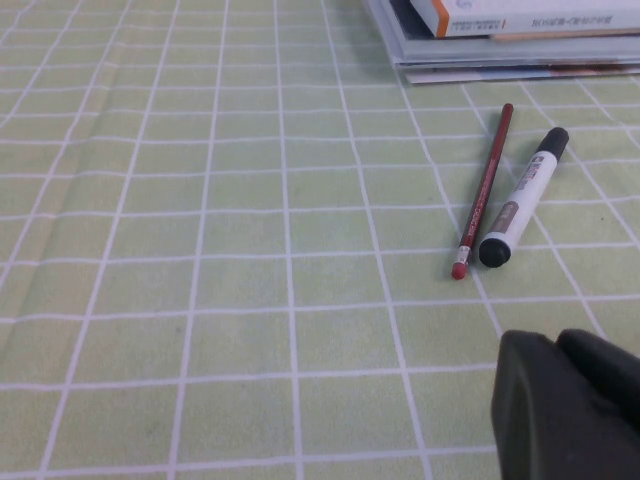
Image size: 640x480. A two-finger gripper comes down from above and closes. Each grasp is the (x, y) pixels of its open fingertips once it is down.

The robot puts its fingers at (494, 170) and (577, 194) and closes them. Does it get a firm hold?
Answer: Yes

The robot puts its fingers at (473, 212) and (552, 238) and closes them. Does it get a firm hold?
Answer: Yes

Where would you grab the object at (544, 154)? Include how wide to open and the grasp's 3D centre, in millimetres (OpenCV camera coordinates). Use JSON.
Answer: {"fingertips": [[496, 186], [560, 205]], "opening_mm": 37, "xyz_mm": [127, -32, 361]}

